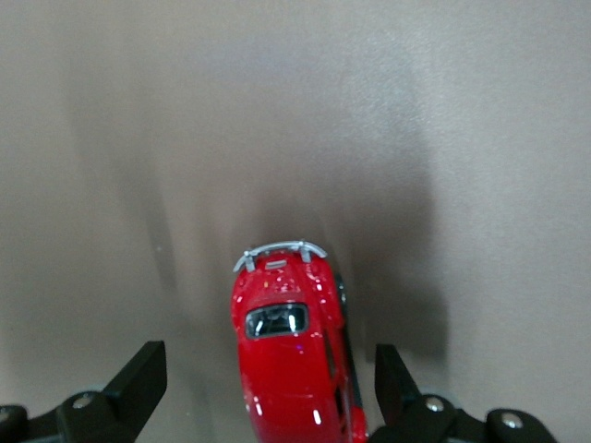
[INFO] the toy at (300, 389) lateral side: Right.
